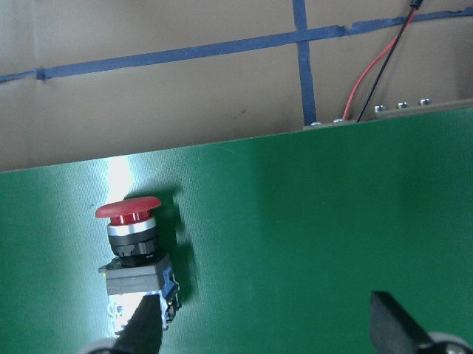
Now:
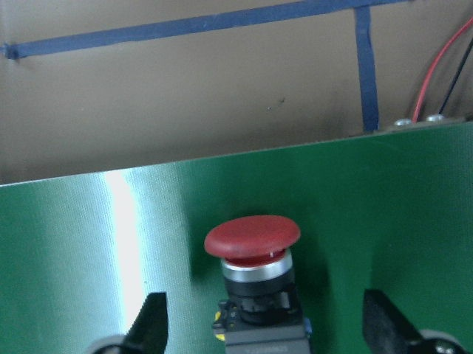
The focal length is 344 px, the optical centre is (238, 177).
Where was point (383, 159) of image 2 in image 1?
[299, 148]
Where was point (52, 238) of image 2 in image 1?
[68, 206]
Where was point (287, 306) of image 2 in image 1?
moved
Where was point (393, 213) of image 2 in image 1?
[307, 186]
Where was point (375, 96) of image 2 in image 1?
[314, 107]
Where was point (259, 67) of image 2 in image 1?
[226, 86]
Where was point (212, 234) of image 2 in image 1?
moved
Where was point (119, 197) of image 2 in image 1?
[116, 175]
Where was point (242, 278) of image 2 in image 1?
moved
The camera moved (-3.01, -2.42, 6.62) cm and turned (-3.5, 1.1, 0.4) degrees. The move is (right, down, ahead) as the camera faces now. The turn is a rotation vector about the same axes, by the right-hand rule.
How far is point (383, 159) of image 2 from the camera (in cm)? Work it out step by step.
Same point in image 1: (299, 148)
Lens distortion: small
Corrected for the turn = (299, 148) rotated by (3.5, -1.1, -0.4) degrees = (292, 126)
Shift in x = 292 − 383 = -91 px
Pixels from centre = 292 − 238 = 54 px
Depth = (focal length × move right − pixels from centre × move ahead) ÷ shift = (344 × (-3.01) − 54 × 6.62) ÷ (-91) = (-1035.44 − 357.48) ÷ (-91) = -1392.92 ÷ (-91) = 15.3 cm
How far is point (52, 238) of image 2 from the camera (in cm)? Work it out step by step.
Same point in image 1: (68, 206)
Lens distortion: small
Corrected for the turn = (68, 206) rotated by (3.5, -1.1, -0.4) degrees = (60, 186)
Shift in y = 186 − 238 = -52 px
Pixels from centre = 186 − 177 = 9 px
Depth = (focal length × move down − pixels from centre × move ahead) ÷ shift = (344 × (-2.42) − 9 × 6.62) ÷ (-52) = (-832.48 − 59.58) ÷ (-52) = -892.06 ÷ (-52) = 17.2 cm
